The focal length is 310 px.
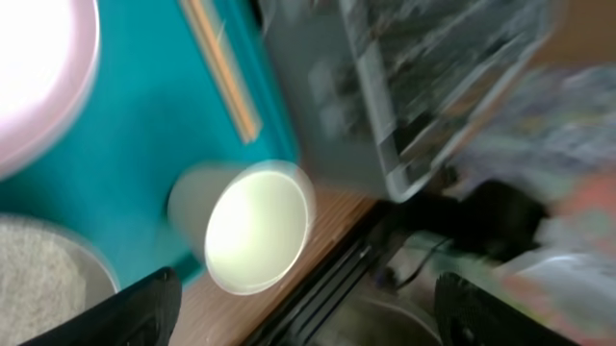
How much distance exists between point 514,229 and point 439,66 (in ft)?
0.75

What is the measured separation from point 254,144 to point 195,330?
165mm

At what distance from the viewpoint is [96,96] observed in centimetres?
19.2

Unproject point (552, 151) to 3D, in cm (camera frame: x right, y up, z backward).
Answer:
(60.5, 5.6, -76.8)

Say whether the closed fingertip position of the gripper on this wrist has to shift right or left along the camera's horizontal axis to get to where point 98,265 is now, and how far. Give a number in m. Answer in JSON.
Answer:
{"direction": "left", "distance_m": 0.125}

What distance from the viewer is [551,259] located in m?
0.30

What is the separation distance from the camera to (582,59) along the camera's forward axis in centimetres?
63.7

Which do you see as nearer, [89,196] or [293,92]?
[89,196]

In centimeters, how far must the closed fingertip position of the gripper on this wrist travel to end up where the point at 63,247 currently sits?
16.5

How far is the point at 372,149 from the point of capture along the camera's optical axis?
9.69 inches

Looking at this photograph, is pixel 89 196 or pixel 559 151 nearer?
pixel 89 196

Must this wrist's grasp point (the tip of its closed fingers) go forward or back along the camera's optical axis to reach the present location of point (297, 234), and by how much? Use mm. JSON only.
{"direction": "forward", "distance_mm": 120}

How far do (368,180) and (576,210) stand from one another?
2.764ft

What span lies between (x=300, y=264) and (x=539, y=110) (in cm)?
73.3

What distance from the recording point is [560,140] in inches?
29.28

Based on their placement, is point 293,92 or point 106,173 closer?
point 106,173

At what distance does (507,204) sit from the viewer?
32.3cm

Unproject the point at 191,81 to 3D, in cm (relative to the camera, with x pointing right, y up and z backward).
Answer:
(-8.7, 6.9, -23.0)

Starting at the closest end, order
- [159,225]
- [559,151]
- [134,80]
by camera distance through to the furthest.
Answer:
1. [134,80]
2. [159,225]
3. [559,151]

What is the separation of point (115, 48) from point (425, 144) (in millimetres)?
285

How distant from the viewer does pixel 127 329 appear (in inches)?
2.70

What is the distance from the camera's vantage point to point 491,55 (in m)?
0.46

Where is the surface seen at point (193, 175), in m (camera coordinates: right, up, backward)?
(-0.083, -0.001, -0.226)

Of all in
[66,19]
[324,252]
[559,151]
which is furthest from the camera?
[559,151]

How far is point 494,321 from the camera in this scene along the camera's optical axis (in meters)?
0.07

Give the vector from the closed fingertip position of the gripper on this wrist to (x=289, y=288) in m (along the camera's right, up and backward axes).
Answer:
(-0.020, -0.088, -0.236)

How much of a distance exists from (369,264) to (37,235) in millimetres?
333
